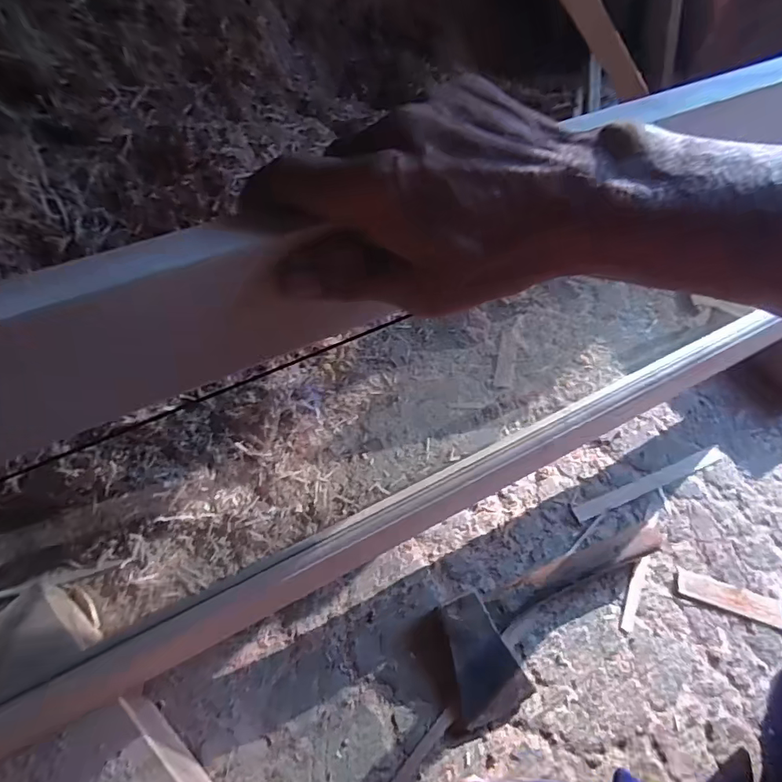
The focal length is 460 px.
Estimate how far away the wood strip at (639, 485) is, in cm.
60.2
